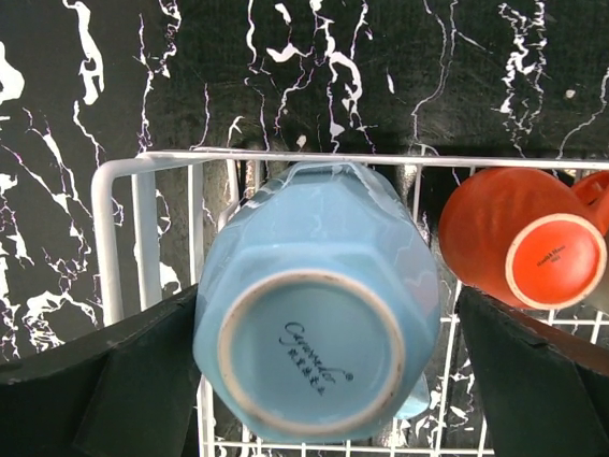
Best lateral move for the gripper to clear the orange-red mug at (526, 244): left.
In the frame, the light blue mug at (322, 250) relative to the orange-red mug at (526, 244) is on the left.
Pushing the light blue mug at (322, 250) to the orange-red mug at (526, 244) moves it, in depth from the camera, farther
